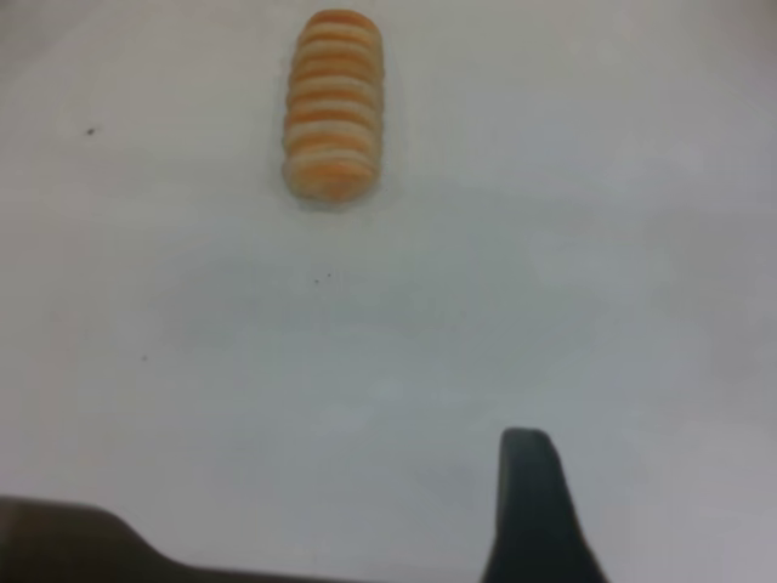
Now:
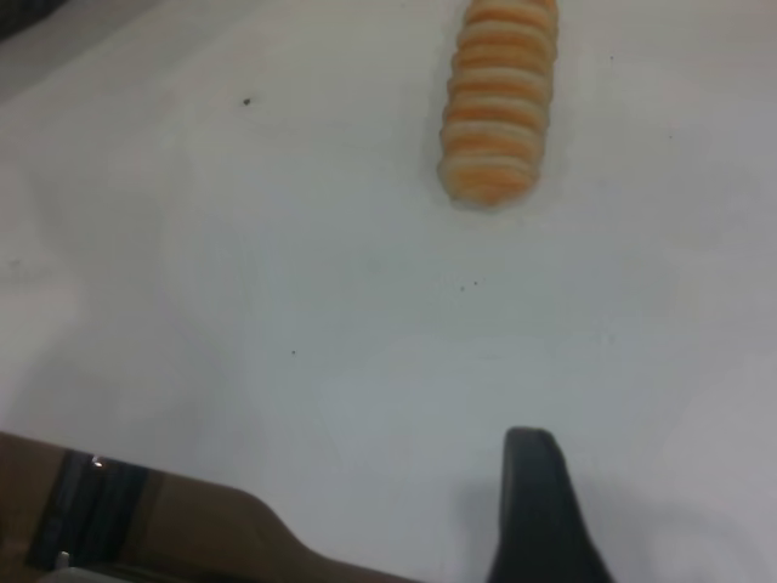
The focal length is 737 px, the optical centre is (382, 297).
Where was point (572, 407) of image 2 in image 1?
[434, 380]
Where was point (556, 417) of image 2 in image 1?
[420, 391]
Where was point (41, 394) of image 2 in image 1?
out of view
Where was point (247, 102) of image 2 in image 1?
[90, 132]
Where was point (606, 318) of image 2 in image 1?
[456, 296]
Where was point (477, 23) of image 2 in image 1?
[309, 44]
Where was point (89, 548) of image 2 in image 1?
out of view
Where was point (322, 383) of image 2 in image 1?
[178, 385]
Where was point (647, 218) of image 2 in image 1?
[483, 206]
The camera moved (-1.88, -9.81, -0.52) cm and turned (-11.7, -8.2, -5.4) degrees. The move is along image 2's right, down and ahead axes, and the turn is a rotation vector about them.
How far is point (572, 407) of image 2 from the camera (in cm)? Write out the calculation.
In image 1: (434, 380)
Lens distortion: small
Without the rotation = (434, 380) rotated by (11.7, 8.2, 5.4) degrees = (541, 239)
Parallax in y = 239 − 407 = -168 px
Pixels from centre = 239 − 297 = -58 px
Depth = (focal length × move down − pixels from centre × move ahead) / parallax = (737 × (-9.81) − (-58) × (-0.52)) / (-168) = (-7229.97 − 30.16) / (-168) = -7260.13 / (-168) = 43.2 cm
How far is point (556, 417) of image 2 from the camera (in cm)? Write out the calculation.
In image 1: (420, 391)
Lens distortion: small
Without the rotation = (420, 391) rotated by (11.7, 8.2, 5.4) degrees = (525, 248)
Parallax in y = 248 − 417 = -169 px
Pixels from centre = 248 − 297 = -49 px
Depth = (focal length × move down − pixels from centre × move ahead) / parallax = (737 × (-9.81) − (-49) × (-0.52)) / (-169) = (-7229.97 − 25.48) / (-169) = -7255.45 / (-169) = 42.9 cm
